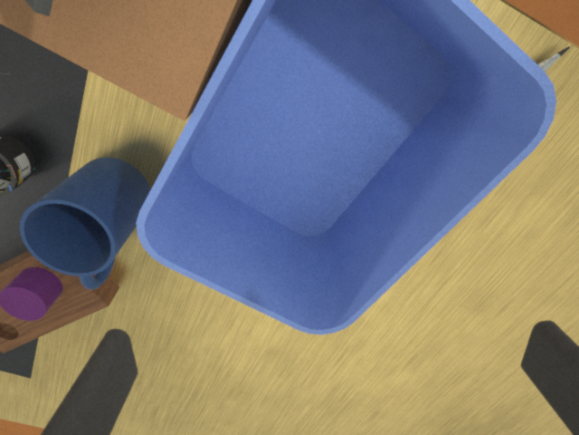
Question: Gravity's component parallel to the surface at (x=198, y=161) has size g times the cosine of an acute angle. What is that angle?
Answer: about 89 degrees

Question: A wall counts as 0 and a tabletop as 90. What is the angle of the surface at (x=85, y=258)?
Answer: about 0 degrees

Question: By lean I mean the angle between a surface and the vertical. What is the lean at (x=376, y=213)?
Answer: about 0 degrees

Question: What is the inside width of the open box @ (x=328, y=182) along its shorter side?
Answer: about 0.150 m

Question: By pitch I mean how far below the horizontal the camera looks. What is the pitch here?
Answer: about 60 degrees

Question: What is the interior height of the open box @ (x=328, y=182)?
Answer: about 0.123 m

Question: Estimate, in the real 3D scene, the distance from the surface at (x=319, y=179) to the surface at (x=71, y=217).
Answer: about 0.225 m

